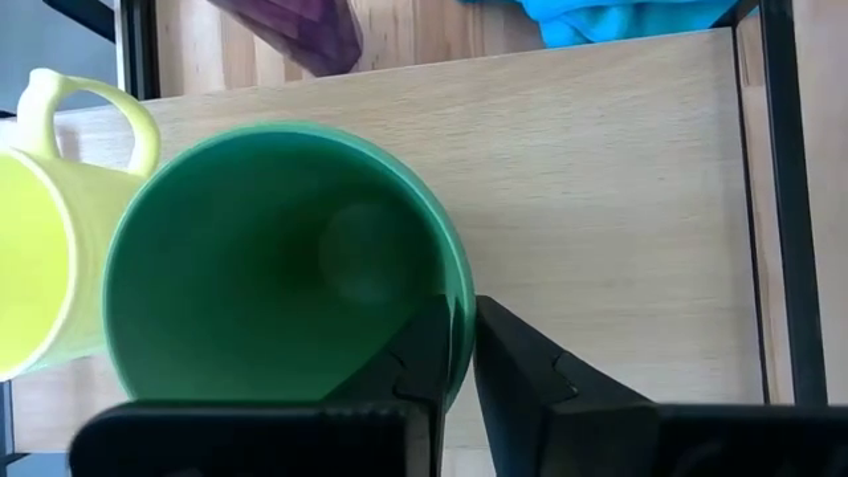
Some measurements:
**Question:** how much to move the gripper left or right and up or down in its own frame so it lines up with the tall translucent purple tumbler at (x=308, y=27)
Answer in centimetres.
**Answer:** 9.4 centimetres to the left, then 9.5 centimetres up

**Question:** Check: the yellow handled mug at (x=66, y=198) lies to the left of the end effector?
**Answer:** yes

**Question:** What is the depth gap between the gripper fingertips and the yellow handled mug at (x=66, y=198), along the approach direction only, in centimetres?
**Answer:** about 5.2 centimetres

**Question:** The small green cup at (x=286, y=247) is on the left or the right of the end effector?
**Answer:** left

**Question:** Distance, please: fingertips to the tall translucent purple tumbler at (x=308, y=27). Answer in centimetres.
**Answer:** about 26.8 centimetres

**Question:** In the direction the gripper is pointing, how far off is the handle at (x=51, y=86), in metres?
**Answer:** about 0.077 metres

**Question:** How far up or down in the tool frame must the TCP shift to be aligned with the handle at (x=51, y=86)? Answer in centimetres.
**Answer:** 5.6 centimetres up

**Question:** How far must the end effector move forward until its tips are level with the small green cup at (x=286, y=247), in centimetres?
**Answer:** about 4.5 centimetres

